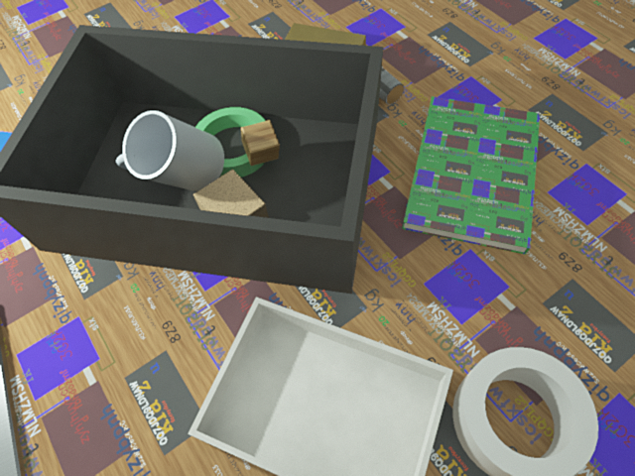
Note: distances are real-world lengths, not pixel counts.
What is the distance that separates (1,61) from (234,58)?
43.4 cm

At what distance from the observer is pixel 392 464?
17.59 inches

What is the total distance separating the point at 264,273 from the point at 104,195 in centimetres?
24.9

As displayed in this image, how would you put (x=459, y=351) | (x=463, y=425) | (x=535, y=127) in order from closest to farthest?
1. (x=463, y=425)
2. (x=459, y=351)
3. (x=535, y=127)

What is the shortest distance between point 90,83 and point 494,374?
58.4 cm

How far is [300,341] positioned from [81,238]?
0.868ft

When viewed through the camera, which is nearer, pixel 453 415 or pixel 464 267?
pixel 453 415

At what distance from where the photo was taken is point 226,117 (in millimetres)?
646

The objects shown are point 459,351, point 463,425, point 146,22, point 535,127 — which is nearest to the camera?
point 463,425

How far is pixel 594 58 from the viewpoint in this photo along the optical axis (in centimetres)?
69.9

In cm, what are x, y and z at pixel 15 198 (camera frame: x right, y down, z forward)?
(-29.7, -3.9, 47.4)

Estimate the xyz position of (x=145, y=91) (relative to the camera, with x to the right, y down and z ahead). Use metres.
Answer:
(-0.239, -0.203, 0.671)

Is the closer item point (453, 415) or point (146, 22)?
point (453, 415)

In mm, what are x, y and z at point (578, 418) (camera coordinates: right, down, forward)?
(226, 156, 416)

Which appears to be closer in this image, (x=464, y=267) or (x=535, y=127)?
(x=464, y=267)

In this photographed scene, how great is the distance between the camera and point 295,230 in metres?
0.440

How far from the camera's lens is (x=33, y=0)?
0.836 meters

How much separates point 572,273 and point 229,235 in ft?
1.237

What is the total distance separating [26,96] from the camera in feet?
2.356

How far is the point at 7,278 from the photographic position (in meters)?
0.568

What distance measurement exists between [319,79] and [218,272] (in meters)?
0.267

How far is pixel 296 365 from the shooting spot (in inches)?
19.55

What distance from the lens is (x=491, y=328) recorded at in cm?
50.9
